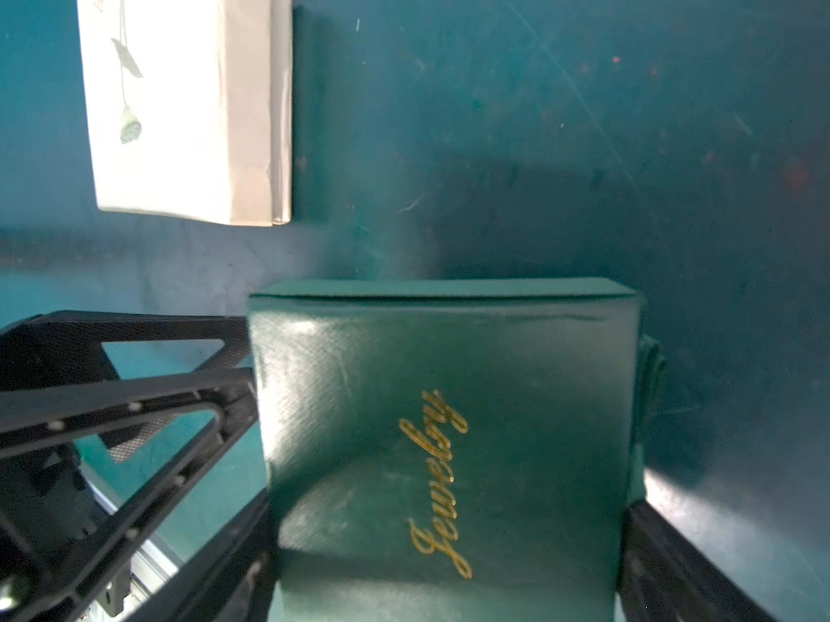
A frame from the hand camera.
Question: Where along the depth axis is the dark green square jewellery box seen at (456, 404), counting from the camera, in millimetres?
Answer: Maybe 76 mm.

